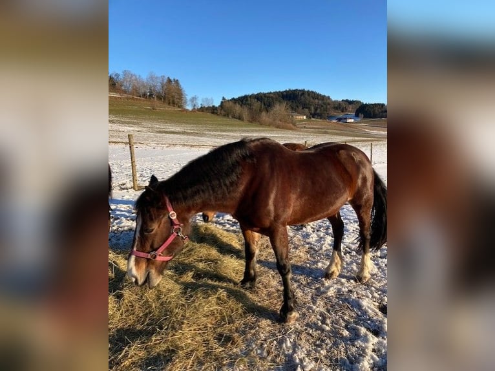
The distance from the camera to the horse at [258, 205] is 8.7 feet.
